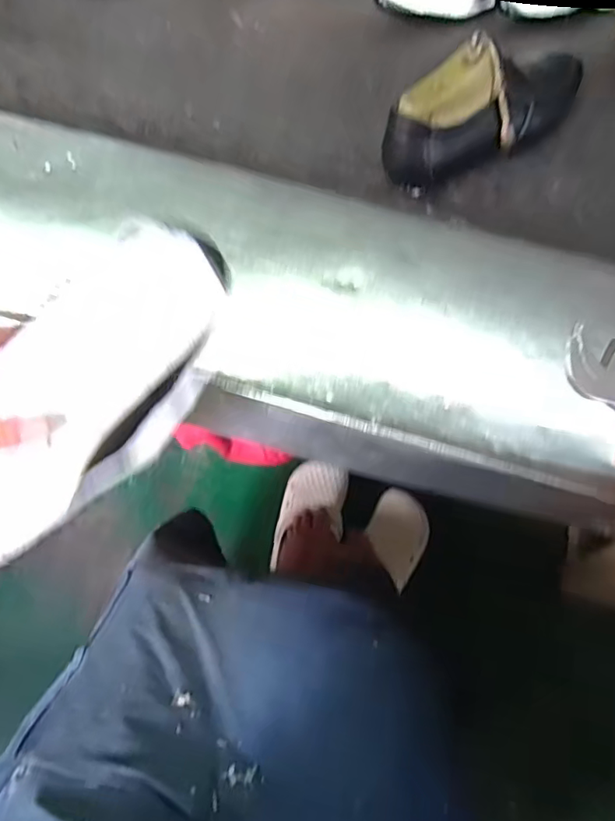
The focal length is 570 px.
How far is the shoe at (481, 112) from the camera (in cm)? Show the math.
Edges: (398, 187), (559, 53)
Physical span across the line of sight ≈ 21.6 cm
Apparent span = √((559 − 398)² + (187 − 53)²) = 209 px
Depth = focal length × physical span / apparent span = 570 × 21.6 / 209 = 58.9 cm
